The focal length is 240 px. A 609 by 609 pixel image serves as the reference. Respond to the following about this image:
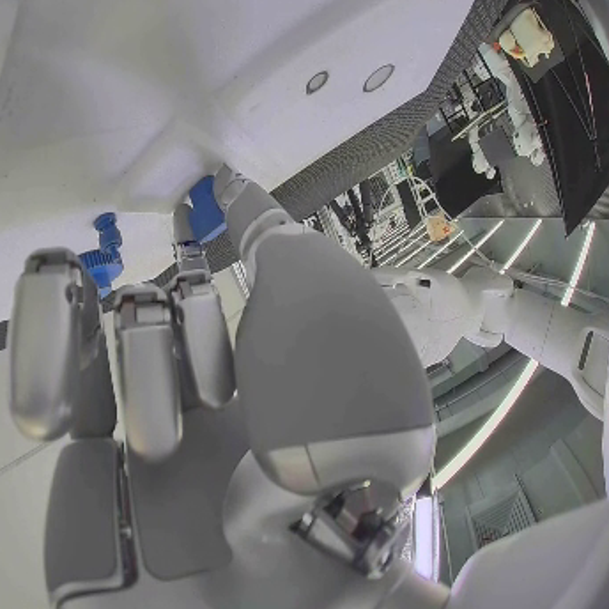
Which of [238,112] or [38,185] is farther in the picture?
[238,112]

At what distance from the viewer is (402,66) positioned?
0.116 meters

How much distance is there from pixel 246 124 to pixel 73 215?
0.313 feet

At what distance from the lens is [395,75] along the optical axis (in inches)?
4.84

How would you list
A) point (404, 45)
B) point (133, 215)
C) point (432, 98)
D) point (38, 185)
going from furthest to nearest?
point (432, 98), point (133, 215), point (404, 45), point (38, 185)

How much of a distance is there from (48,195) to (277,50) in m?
0.104

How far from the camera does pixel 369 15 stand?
0.214 feet

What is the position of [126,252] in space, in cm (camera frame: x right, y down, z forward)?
(-14.4, -3.1, 15.7)

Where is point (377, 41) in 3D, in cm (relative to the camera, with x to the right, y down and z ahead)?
(4.1, -9.4, 8.3)

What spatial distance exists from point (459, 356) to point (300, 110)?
4.292m

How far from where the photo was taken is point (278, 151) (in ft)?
0.494

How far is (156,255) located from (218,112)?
0.181m

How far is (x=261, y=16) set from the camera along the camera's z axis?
0.165 ft

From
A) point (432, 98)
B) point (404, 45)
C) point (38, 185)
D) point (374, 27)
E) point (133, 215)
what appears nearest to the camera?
point (38, 185)

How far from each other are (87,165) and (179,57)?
5.2 cm

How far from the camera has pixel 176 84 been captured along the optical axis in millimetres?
57

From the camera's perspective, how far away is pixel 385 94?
0.474ft

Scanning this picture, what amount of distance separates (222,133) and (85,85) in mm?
68

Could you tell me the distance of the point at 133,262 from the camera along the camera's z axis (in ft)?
0.626

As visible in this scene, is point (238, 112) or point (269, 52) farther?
point (238, 112)

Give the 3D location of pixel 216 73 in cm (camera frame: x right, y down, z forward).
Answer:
(-2.8, -6.4, 6.3)

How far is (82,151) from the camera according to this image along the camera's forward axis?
0.169 ft

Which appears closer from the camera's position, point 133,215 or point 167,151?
point 167,151
